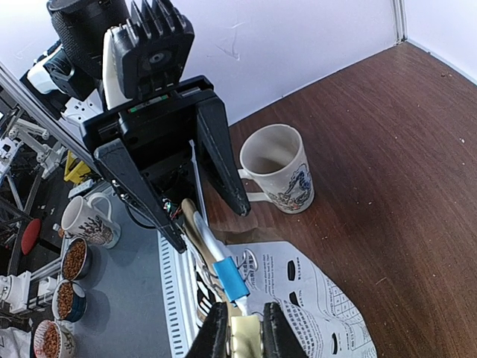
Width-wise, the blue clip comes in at 1.1 centimeters.
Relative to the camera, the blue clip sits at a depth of 13.3 centimeters.
